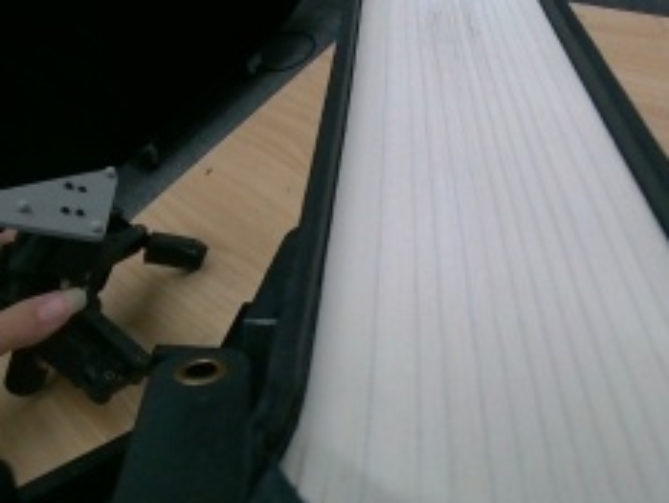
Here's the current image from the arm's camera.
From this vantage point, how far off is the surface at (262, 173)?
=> 51.4 cm, roughly.
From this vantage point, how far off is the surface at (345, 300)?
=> 7.9 cm, roughly.
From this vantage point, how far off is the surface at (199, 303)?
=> 44.9 cm, roughly.
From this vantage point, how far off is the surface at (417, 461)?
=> 6.4 cm, roughly.
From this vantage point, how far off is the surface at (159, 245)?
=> 44.7 cm, roughly.
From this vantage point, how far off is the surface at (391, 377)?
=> 7.1 cm, roughly.
